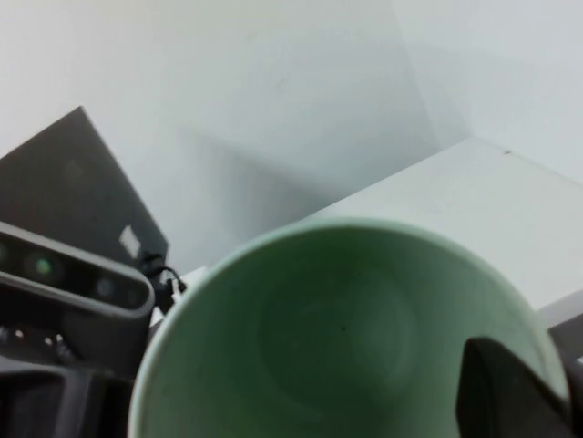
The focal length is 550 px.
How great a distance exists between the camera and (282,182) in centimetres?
113.9

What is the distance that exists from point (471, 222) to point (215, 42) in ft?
1.77

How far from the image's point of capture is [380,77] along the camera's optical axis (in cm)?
107.5

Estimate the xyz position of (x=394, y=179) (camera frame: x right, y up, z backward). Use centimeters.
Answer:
(22.8, 9.5, -113.9)

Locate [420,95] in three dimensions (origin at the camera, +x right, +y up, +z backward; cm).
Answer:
(27.2, 26.0, -110.6)

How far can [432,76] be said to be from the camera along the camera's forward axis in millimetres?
1041

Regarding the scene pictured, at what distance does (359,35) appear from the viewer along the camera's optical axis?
102.9cm

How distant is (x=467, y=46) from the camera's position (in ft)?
2.95

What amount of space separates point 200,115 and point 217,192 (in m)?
0.16

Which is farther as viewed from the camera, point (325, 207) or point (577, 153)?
point (325, 207)

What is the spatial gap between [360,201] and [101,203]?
0.52 metres

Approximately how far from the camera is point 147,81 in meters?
0.99

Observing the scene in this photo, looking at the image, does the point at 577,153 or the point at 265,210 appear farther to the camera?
the point at 265,210

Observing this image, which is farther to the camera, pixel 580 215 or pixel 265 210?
pixel 265 210

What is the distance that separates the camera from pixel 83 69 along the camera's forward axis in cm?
96.8

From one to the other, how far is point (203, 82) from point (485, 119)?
1.667 feet

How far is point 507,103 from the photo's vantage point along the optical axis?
2.913 feet

